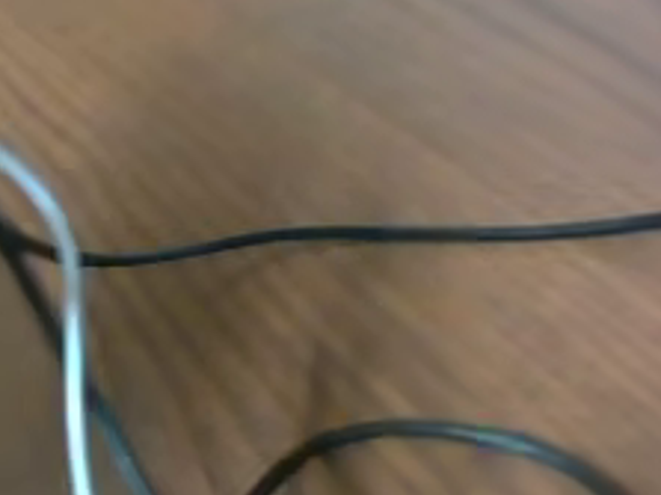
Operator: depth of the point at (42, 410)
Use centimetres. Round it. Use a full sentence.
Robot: Relative to the camera, the point at (42, 410) sits at a depth of 30 cm.
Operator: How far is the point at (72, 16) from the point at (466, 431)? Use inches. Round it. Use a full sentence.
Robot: The 3D distance between the point at (72, 16) and the point at (466, 431) comes to 11 in.
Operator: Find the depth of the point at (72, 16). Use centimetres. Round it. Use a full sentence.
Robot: The point at (72, 16) has a depth from the camera of 44 cm.
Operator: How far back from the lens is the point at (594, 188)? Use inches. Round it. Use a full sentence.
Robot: The distance between the lens and the point at (594, 188) is 13 in.
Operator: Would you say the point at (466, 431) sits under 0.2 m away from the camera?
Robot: Nope.
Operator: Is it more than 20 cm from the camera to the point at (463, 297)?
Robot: Yep.
